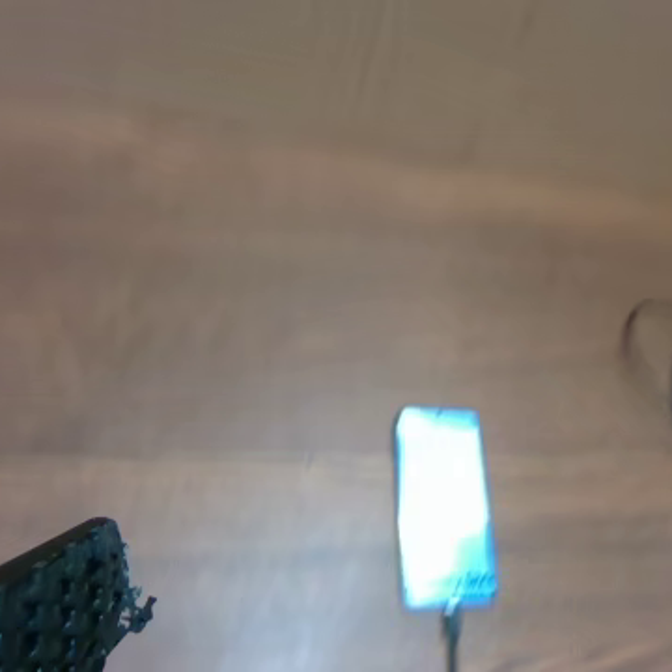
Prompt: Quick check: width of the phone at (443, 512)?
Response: 3.1 inches

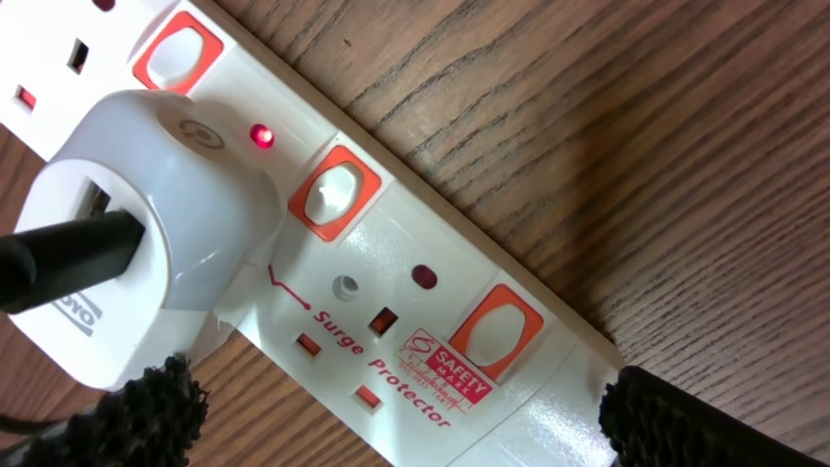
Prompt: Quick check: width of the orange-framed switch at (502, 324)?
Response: 0.8 inches

